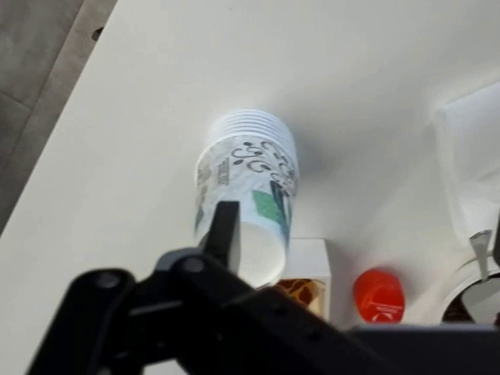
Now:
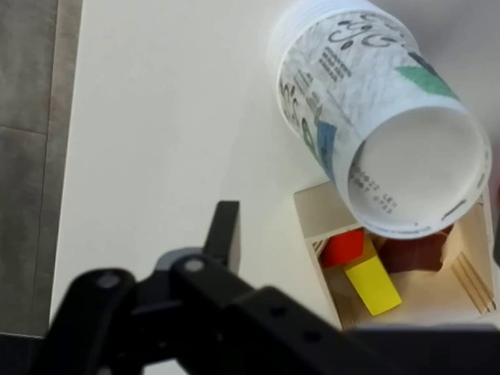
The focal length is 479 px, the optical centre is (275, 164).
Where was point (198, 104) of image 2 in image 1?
[146, 155]
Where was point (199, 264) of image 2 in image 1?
on the gripper
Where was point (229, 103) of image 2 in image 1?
[168, 161]
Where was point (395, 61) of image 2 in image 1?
[256, 185]
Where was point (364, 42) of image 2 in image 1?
[248, 164]
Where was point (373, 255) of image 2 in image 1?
hidden
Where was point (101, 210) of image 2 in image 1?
[50, 206]
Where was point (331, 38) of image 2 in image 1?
[233, 153]
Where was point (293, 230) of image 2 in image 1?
hidden
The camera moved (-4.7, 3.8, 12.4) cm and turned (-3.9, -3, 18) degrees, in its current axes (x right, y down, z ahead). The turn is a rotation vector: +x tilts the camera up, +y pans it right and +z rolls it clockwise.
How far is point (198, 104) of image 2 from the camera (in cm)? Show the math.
In image 1: (146, 155)
Lens distortion: small
With the camera's turn undone = (146, 155) rotated by (3.9, 3, -18) degrees = (171, 159)
Disparity in y = 159 - 104 = 55 px
Pixels from centre = 159 - 164 = -5 px
Depth = (focal length * move down - pixels from centre * move ahead) / disparity = (479 * 3.8 - (-5) * 12.4) / 55 = (1820.2 - (-62)) / 55 = 1882.2 / 55 = 34.2 cm
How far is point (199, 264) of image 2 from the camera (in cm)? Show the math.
In image 1: it moves with the camera, so can't triangulate
Estimated depth: about 11.5 cm
